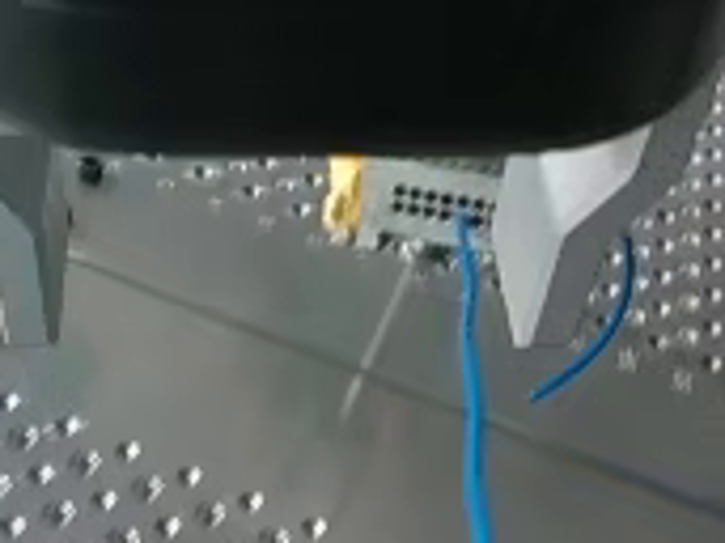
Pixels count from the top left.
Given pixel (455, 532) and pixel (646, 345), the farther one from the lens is pixel (646, 345).
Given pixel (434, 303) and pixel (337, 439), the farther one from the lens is pixel (434, 303).
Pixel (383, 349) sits eighteen inches from the camera.
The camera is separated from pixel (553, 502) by seventeen inches.
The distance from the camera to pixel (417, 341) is eighteen inches.
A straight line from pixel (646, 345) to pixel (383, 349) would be four inches long.
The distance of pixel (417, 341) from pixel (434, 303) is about one inch.
